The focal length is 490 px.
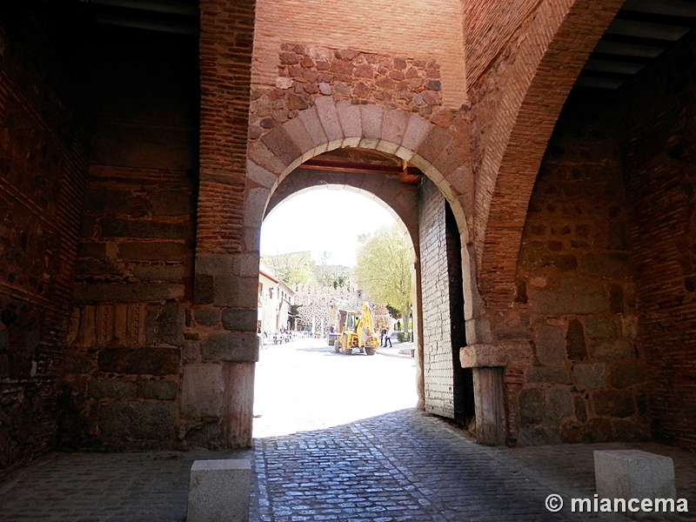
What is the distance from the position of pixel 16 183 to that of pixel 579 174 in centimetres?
522

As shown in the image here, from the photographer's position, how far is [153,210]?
464 cm

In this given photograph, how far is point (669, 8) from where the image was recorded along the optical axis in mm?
4172

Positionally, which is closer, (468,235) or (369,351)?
(468,235)

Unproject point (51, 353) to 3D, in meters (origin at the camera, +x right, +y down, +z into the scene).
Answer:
(-2.47, 0.77, 4.05)

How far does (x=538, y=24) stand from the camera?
13.3 feet

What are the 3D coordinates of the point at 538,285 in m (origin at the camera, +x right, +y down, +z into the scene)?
(1.97, 0.26, 5.01)

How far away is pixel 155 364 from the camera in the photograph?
4.33 metres

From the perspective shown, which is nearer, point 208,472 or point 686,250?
point 208,472

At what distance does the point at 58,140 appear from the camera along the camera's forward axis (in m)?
3.98

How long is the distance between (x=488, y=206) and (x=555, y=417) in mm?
2153

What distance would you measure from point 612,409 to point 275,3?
212 inches

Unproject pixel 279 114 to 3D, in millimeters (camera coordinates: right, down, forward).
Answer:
(-680, -1459, 4848)

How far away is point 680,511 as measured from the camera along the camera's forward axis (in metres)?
2.68

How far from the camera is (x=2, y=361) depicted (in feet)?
10.7

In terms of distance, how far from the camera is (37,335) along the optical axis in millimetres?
3803

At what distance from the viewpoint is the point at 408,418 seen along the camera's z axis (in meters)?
6.15

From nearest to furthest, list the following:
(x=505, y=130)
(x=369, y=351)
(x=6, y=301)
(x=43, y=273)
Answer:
(x=6, y=301) → (x=43, y=273) → (x=505, y=130) → (x=369, y=351)

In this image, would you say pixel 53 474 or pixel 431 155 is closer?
pixel 53 474

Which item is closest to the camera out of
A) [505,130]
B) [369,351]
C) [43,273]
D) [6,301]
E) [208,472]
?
[208,472]

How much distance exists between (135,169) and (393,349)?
1948cm

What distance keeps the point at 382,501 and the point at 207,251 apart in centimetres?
261

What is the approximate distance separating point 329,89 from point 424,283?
3227mm
